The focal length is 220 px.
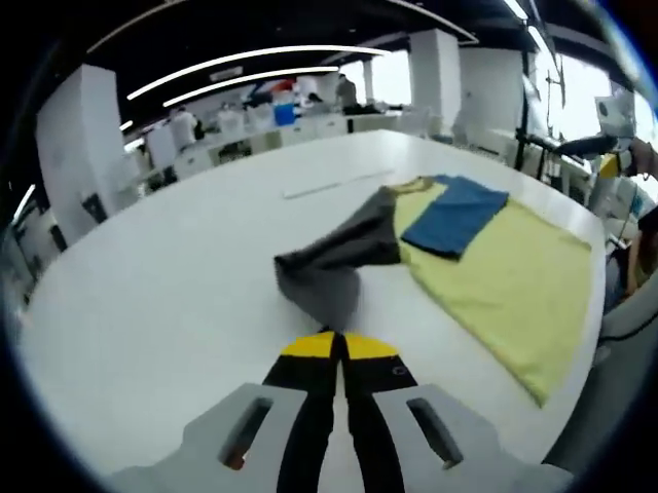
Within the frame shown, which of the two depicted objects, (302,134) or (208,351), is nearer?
(208,351)

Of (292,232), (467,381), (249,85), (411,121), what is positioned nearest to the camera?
(467,381)

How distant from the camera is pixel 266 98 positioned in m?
5.014

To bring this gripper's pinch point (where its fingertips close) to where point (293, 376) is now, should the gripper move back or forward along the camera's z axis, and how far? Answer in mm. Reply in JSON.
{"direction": "back", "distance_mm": 52}

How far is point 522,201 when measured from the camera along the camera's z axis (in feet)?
1.228

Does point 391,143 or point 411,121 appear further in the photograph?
point 411,121

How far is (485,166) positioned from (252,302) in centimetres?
74.2

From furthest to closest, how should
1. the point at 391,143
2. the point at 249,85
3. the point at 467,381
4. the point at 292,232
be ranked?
the point at 249,85, the point at 391,143, the point at 292,232, the point at 467,381

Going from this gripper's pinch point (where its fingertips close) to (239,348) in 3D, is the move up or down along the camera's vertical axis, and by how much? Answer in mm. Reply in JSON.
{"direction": "down", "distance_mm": 59}

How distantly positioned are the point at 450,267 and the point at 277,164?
0.675 m

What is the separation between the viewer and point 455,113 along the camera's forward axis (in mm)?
3315

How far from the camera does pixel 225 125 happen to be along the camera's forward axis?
1.812 m

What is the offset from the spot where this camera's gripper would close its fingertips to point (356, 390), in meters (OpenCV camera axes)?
(0.010, 0.005, -0.056)

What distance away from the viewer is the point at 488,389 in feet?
0.405

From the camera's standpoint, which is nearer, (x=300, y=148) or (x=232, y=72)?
(x=300, y=148)

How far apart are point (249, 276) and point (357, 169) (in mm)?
418

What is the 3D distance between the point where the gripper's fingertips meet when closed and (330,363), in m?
0.039

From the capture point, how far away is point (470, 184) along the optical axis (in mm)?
431

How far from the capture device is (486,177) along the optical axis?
0.492 meters

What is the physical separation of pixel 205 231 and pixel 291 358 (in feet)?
1.408

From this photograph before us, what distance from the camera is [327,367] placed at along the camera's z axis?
3.11 inches

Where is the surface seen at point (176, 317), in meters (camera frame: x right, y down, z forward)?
(-0.219, 0.102, 0.226)

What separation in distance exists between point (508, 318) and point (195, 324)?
14.40 inches

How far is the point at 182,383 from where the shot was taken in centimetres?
15.1

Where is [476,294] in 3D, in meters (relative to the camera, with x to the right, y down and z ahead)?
(0.158, 0.058, 0.208)

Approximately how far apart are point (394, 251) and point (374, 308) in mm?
92

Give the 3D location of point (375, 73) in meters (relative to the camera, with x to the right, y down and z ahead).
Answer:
(1.019, -4.508, 4.468)
